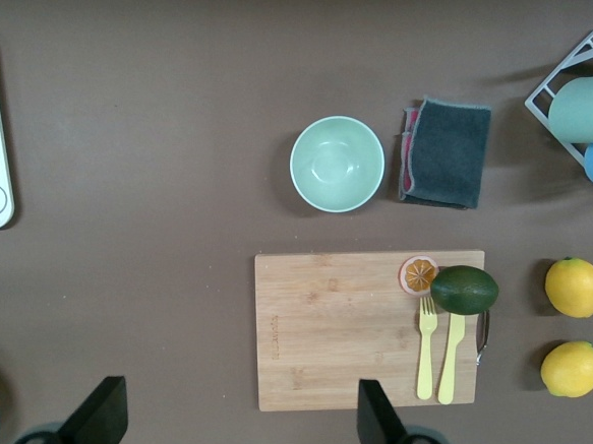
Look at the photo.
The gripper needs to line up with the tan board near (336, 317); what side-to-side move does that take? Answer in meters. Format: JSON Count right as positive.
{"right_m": 0.106}

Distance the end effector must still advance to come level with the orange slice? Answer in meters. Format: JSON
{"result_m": 0.388}

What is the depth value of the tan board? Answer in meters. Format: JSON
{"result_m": 0.566}

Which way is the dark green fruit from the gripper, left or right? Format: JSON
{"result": "right"}

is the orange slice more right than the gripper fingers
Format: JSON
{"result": true}

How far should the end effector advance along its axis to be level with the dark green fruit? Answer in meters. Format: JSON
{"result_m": 0.336}

